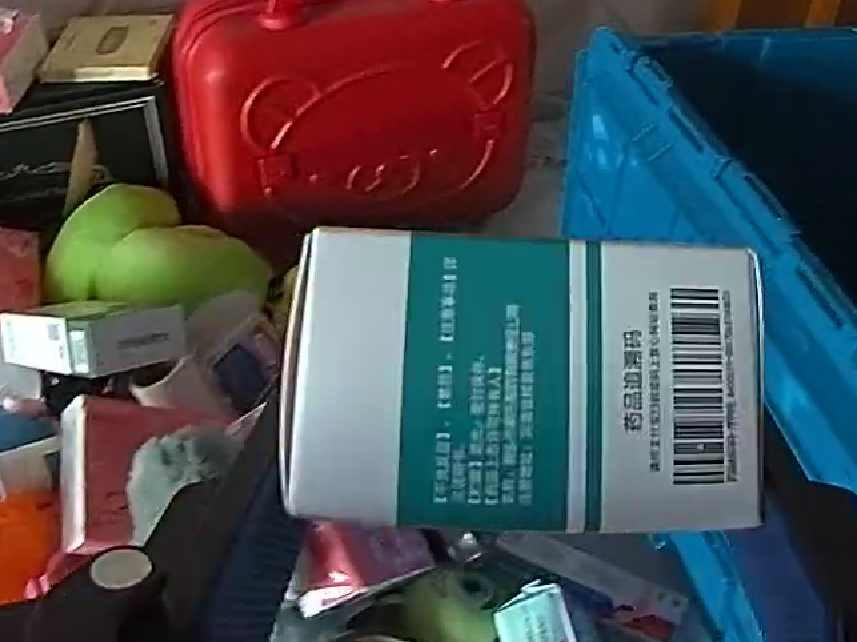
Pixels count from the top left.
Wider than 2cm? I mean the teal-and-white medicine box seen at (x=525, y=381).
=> yes
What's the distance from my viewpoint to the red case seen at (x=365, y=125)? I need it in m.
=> roughly 0.651m
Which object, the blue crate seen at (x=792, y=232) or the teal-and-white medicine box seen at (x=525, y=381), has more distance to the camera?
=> the blue crate
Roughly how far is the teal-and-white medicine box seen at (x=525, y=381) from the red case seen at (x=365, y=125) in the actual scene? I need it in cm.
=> roughly 57.4cm
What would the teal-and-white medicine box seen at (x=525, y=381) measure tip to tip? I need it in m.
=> roughly 0.059m
